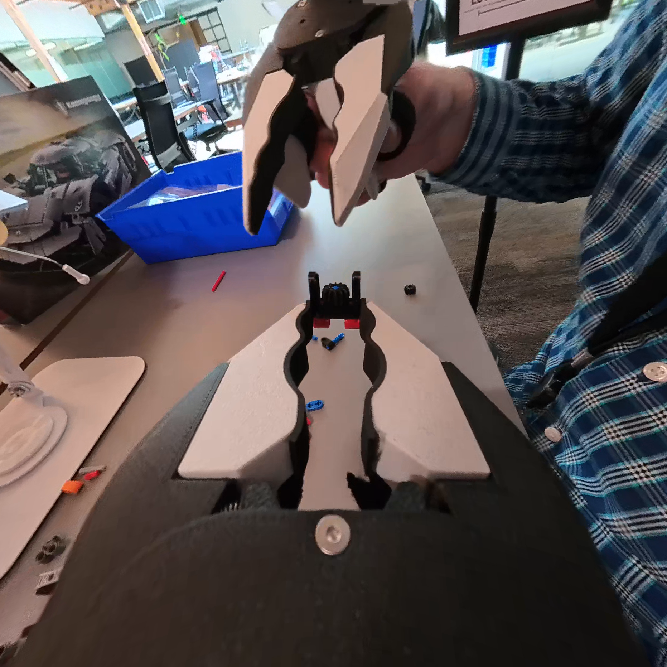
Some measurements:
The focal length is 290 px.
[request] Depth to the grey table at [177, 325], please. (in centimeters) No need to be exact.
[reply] 39 centimetres
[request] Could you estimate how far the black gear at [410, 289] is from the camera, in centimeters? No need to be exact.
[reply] 33 centimetres
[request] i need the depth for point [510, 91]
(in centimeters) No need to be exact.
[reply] 24 centimetres
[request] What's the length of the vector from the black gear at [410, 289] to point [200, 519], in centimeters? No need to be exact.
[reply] 31 centimetres
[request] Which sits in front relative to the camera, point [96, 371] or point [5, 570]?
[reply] point [5, 570]
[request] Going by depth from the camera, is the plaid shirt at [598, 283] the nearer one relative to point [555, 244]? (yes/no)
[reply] yes
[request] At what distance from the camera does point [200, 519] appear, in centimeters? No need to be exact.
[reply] 5 centimetres
